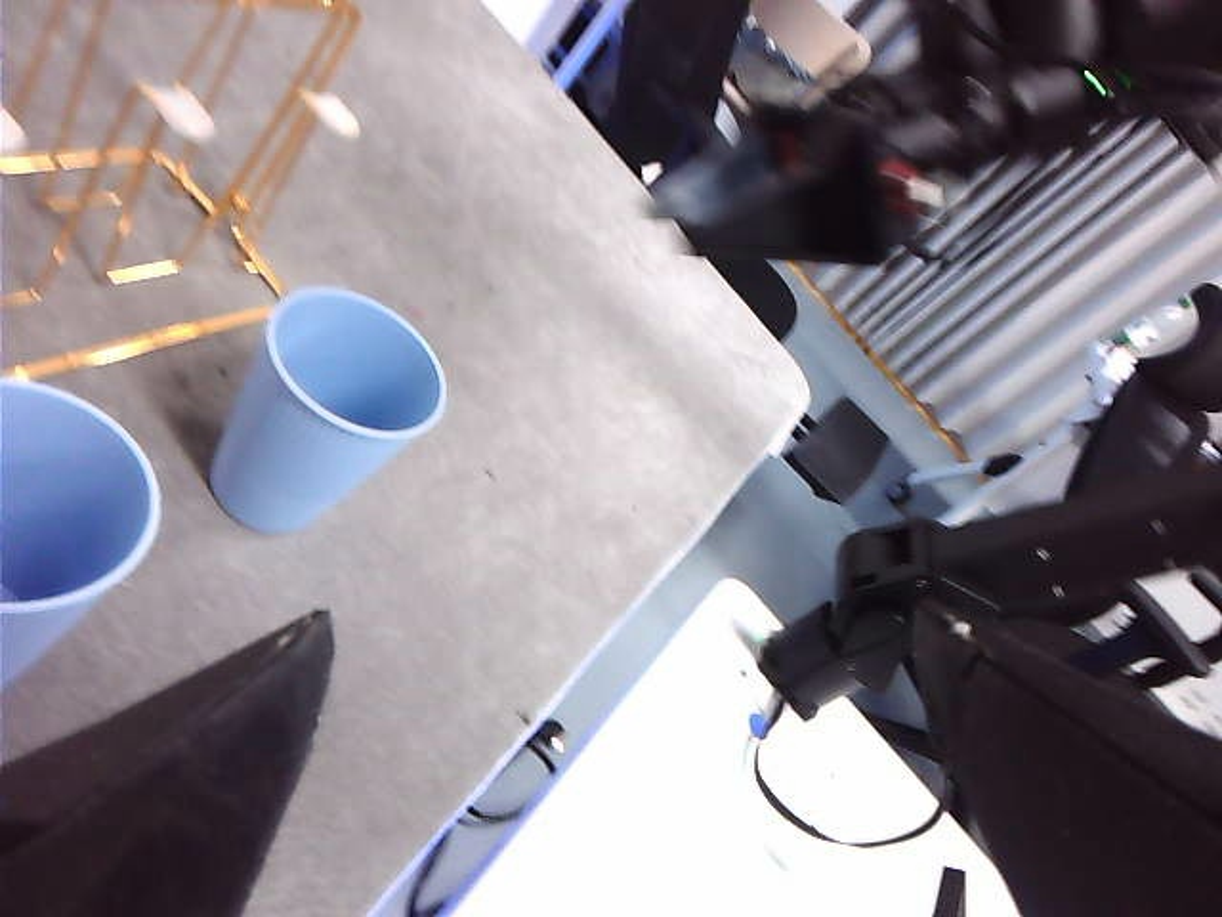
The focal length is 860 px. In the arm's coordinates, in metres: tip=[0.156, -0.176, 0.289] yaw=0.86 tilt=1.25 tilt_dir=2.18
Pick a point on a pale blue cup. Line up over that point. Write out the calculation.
Pale blue cup: pixel (346, 383)
Going straight down, the gripper lands: below the picture
Error right in the picture ≈ -0.020 m
Error up in the picture ≈ 0.250 m
Picture right, in the arm's axes = (cos(yaw), sin(yaw)) = (cos(0.86), sin(0.86)) = (0.652, 0.758)
Picture up, in the arm's axes = (-sin(yaw), cos(yaw)) = (-0.758, 0.652)
Move = error right × picture right + error up × picture up = -0.020 × (0.652, 0.758) + 0.250 × (-0.758, 0.652) = (-0.203, 0.148) m
New position = tip + move = (0.156, -0.176) + (-0.203, 0.148) = (-0.047, -0.028) m
Length of the move = √((-0.203)² + 0.148²) = 0.251 m
Lined up before the move (within 0.02 m)? 0.251 ≥ 0.02, so no
